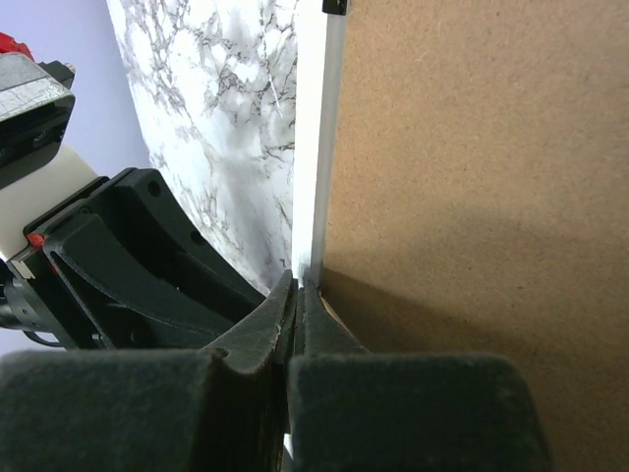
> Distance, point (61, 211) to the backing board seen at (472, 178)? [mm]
163mm.
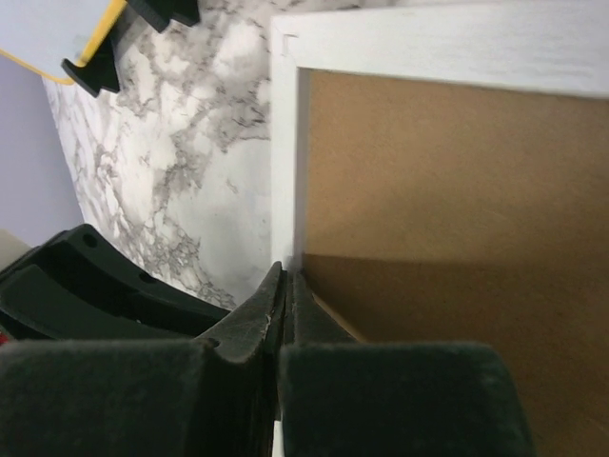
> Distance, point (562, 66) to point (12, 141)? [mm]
796mm.
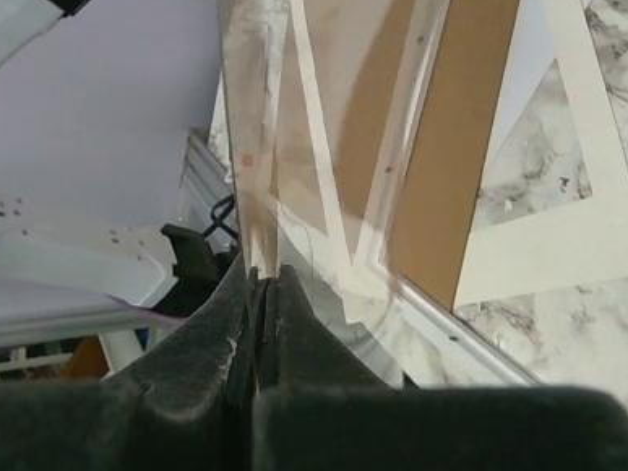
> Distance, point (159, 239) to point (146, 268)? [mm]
41mm.
